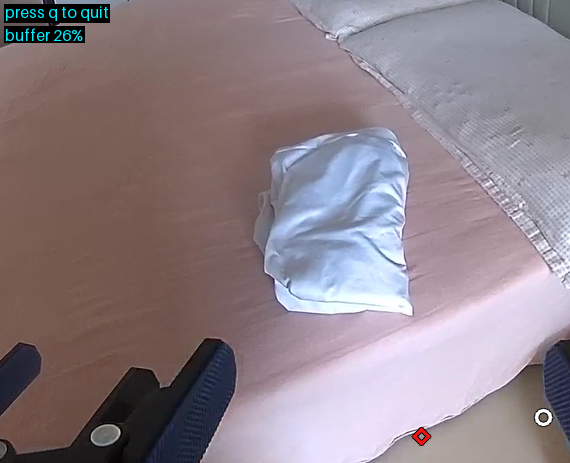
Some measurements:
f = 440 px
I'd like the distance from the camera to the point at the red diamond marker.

0.813 m.

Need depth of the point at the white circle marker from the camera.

0.783 m.

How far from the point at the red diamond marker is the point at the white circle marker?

0.275 m.

